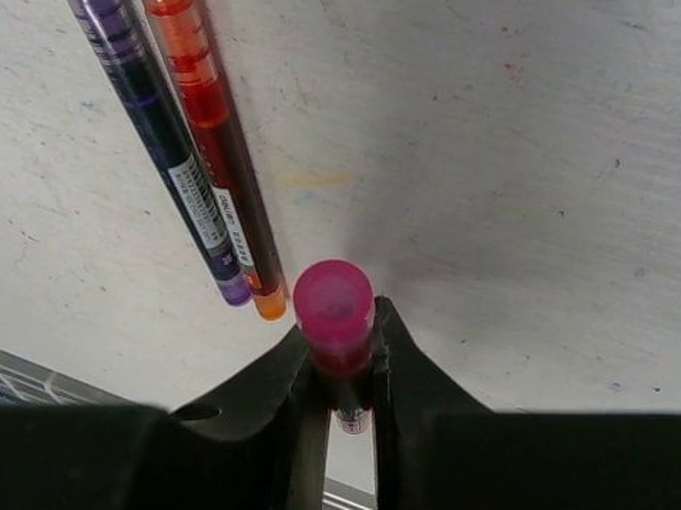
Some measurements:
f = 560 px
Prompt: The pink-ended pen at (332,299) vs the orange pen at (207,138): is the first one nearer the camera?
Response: yes

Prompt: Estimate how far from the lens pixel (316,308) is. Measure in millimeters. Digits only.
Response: 89

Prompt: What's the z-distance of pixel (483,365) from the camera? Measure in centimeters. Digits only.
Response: 17

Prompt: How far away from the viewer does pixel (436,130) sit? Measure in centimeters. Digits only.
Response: 11

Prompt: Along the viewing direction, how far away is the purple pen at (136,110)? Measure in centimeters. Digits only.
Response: 13

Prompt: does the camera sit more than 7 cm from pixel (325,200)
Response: yes

